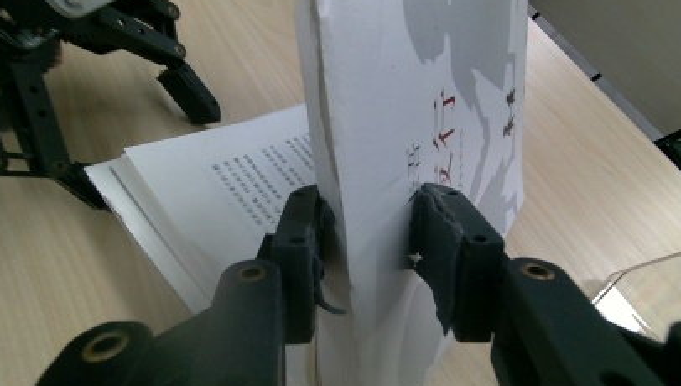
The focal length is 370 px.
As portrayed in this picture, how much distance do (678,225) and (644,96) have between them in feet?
4.367

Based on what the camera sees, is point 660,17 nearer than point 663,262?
No

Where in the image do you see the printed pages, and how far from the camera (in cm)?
[255,172], 23.3 cm

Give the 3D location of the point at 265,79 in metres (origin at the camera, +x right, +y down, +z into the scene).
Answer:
(-0.059, -0.089, 0.287)

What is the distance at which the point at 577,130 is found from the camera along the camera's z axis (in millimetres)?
378

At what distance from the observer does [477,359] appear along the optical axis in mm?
225

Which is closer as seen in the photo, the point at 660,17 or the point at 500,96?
the point at 500,96

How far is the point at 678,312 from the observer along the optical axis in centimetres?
29.2

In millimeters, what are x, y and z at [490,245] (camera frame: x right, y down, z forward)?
(30, 11, 73)

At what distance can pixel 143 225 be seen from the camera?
0.191 metres

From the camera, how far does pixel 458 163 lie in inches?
6.17

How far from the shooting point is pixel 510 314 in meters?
0.067

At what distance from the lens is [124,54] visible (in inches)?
10.23

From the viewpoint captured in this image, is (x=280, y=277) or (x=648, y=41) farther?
(x=648, y=41)

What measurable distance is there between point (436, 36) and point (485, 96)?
74 millimetres

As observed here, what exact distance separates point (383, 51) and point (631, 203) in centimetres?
37.5

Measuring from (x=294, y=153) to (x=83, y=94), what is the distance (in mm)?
141

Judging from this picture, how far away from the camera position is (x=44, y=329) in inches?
6.76
